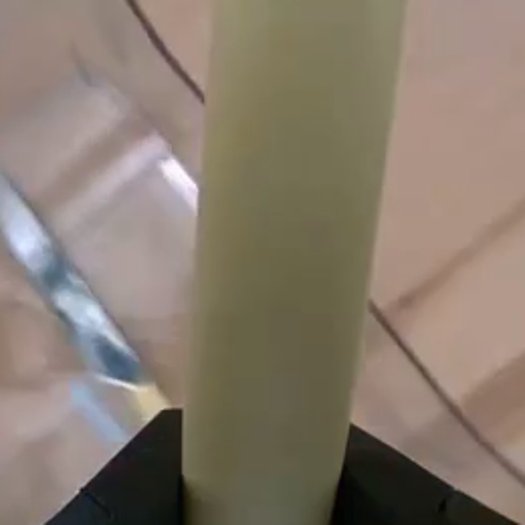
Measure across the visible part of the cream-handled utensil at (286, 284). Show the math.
Physical size ≈ 1.8 cm
Opposite edges: (197, 278), (366, 290)
Size in pixels = √((366 − 197)² + (290 − 278)²) = 169 px
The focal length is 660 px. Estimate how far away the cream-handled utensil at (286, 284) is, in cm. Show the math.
Depth = focal length × physical size / size in pixels = 660 × 1.8 / 169 = 7.0 cm
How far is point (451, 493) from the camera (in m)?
0.073
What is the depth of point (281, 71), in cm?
6.3
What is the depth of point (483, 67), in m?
0.255
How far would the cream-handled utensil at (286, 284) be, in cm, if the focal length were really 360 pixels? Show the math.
Depth = focal length × physical size / size in pixels = 360 × 1.8 / 169 = 3.8 cm
